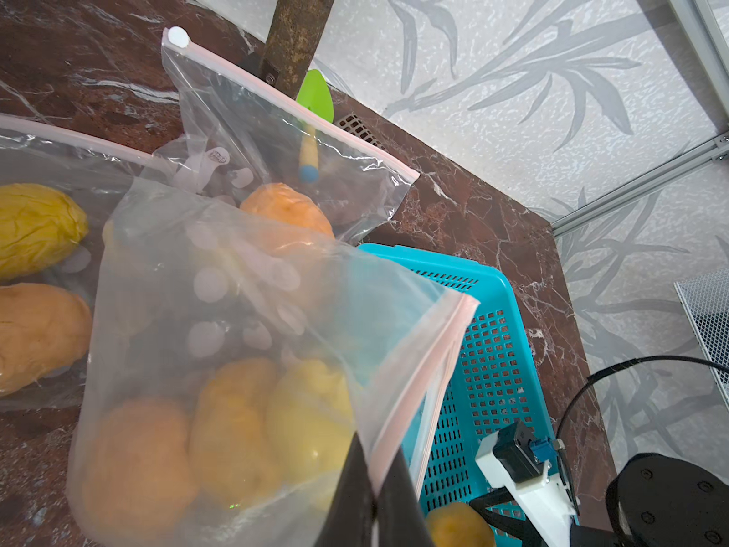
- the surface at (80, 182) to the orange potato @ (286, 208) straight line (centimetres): 19.2
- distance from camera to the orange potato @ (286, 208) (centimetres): 26.8
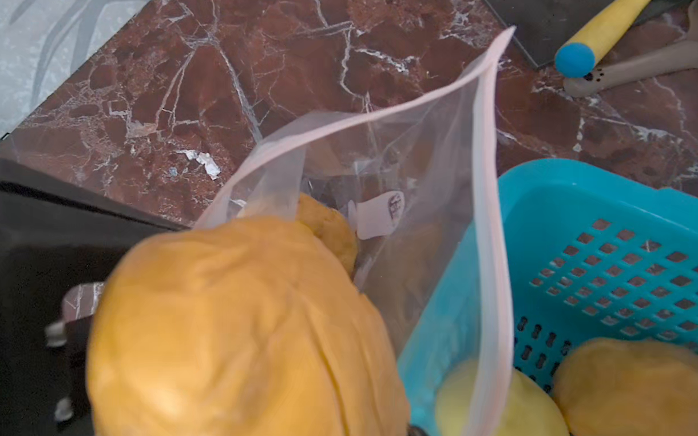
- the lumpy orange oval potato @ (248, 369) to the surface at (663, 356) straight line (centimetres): 24.6
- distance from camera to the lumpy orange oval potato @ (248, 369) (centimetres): 5.9
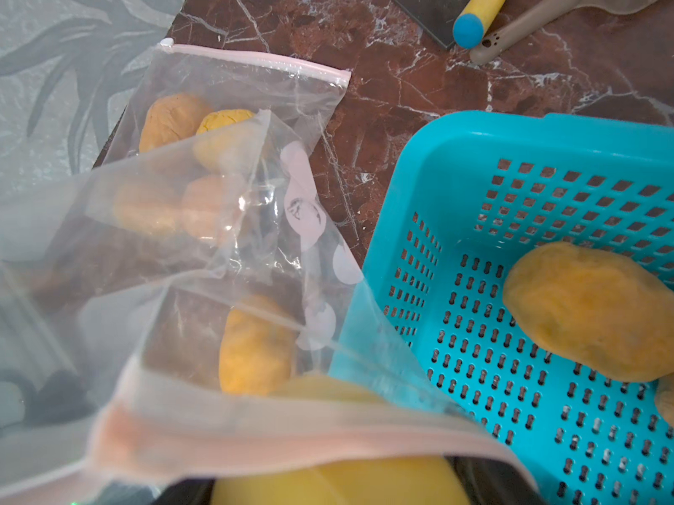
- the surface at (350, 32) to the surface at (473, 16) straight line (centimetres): 13.7
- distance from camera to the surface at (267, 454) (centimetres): 6.7
